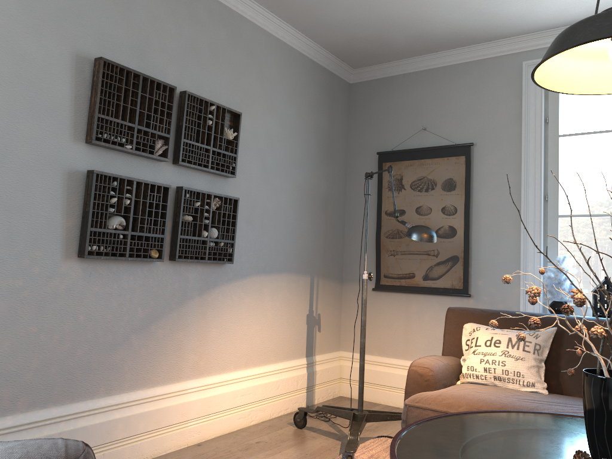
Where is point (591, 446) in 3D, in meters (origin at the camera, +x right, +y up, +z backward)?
(0.82, -0.63, -1.52)

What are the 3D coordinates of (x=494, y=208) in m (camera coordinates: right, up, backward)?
(1.36, 0.12, -3.83)

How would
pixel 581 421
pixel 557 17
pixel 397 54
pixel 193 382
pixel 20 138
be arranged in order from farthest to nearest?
pixel 397 54, pixel 557 17, pixel 193 382, pixel 20 138, pixel 581 421

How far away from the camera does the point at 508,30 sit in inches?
145

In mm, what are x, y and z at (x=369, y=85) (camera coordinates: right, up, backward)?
(542, 1194, -4512)

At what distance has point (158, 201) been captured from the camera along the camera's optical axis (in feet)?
9.22

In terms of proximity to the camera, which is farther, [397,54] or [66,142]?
[397,54]

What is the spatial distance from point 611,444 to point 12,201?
7.65ft

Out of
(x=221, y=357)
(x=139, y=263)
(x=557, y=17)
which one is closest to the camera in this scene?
(x=139, y=263)

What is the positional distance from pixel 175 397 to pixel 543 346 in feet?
6.67

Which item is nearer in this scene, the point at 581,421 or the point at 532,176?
the point at 581,421

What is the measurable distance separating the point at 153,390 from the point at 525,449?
6.25ft

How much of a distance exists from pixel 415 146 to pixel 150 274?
237cm

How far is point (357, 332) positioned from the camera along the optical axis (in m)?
4.36

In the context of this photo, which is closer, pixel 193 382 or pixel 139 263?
pixel 139 263

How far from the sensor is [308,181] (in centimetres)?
408

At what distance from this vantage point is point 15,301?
2245 mm

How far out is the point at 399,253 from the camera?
13.7 feet

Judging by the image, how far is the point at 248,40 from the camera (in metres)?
3.51

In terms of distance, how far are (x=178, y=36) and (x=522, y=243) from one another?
2.60 meters

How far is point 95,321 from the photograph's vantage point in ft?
8.39

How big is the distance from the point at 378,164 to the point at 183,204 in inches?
76.3

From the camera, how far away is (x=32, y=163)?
2311 mm
